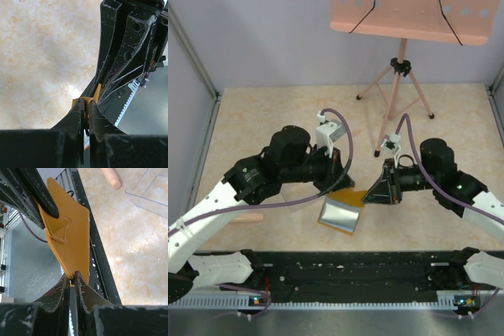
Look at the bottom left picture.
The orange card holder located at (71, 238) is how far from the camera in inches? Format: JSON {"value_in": 5.5}
